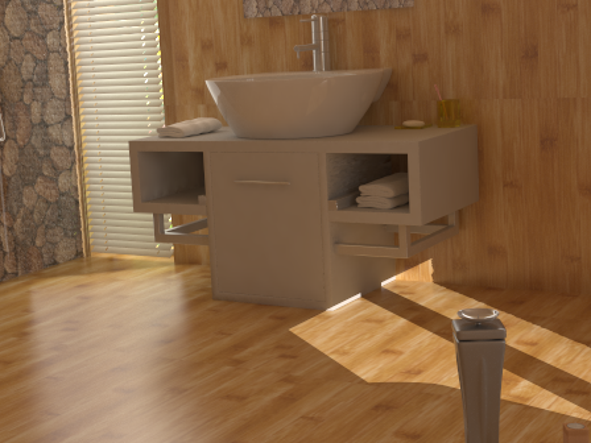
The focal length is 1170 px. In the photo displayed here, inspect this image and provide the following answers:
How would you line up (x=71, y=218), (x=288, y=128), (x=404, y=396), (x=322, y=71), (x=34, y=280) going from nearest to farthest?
(x=404, y=396)
(x=288, y=128)
(x=322, y=71)
(x=34, y=280)
(x=71, y=218)

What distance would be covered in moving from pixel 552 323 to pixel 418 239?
0.52 meters

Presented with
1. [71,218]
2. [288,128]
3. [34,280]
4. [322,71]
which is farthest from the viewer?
[71,218]

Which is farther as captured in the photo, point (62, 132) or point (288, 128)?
point (62, 132)

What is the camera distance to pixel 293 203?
394 cm

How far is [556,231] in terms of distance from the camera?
4040mm

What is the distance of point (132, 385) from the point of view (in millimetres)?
3212

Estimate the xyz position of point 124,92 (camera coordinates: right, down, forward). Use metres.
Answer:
(-0.71, -0.53, 4.81)

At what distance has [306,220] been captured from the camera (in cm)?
393

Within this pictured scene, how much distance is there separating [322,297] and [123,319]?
2.22 feet

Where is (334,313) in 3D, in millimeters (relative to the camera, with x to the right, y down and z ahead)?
(126, 304, 3914)

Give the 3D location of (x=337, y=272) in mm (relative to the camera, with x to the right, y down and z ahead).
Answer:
(137, 170, 3955)

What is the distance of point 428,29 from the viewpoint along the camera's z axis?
4132 millimetres

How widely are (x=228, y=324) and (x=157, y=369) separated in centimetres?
51

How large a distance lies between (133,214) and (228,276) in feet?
3.15

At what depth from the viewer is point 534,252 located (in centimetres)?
409

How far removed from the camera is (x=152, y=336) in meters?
3.71

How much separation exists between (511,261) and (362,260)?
51 centimetres

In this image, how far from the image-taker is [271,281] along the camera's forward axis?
404 cm

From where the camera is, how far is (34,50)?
471 cm

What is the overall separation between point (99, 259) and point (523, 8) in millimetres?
2095

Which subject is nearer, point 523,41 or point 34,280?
point 523,41

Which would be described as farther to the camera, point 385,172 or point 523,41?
point 385,172
